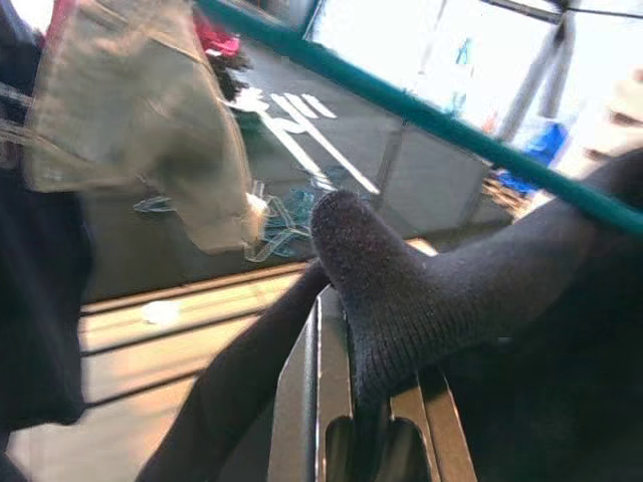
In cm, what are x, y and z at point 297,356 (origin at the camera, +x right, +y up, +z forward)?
(-0.5, -2.0, 7.2)

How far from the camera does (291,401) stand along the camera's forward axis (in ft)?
0.217

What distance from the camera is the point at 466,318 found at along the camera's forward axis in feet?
0.233

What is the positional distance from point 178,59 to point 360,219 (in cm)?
29.7

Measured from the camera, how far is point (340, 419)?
63mm

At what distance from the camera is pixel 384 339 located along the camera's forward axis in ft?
0.225

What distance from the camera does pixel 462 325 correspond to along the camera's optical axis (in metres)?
0.070

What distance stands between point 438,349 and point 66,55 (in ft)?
1.127

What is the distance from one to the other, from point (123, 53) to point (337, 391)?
317mm

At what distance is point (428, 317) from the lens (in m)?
0.069

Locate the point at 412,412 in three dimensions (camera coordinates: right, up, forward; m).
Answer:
(0.014, -0.027, 0.064)

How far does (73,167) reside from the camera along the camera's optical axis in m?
0.343

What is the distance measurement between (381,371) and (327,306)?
0.017 metres

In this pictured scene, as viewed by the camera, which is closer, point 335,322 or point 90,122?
point 335,322

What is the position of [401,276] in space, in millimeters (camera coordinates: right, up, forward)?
(14, -6, 73)

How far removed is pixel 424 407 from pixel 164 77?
1.078ft

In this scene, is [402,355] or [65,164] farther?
[65,164]

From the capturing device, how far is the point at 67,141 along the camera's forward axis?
31.6cm

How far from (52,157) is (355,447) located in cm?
36.4

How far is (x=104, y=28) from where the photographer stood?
29.2cm

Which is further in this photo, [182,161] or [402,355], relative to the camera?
[182,161]
